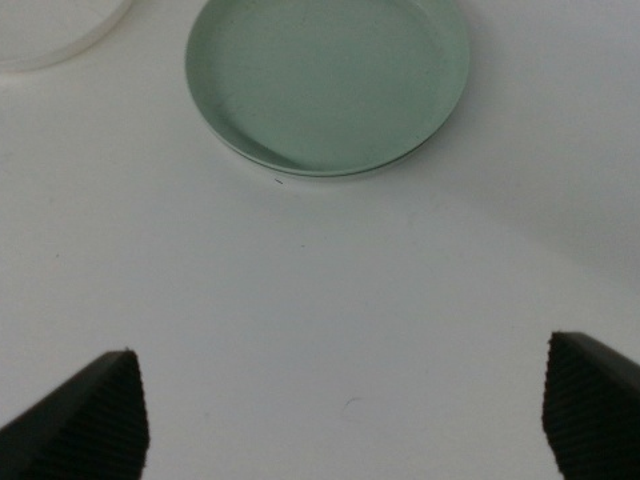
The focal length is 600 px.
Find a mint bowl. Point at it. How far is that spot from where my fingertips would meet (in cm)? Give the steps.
Where the fingertips would meet: pixel (351, 405), depth ≈ 11.9 cm
Mint bowl: pixel (330, 80), depth ≈ 41.0 cm
Ahead = object depth - fingertip depth = 41.0 - 11.9 = 29.1 cm
Right of the fingertips ≈ 0.4 cm
Down from the fingertips ≈ -14.3 cm
Total distance = √(ahead² + right² + down²) = √(29.1² + 0.4² + (-14.3)²) = 32.4 cm
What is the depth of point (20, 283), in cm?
35.9
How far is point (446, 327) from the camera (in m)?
0.344
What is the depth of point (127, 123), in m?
0.403
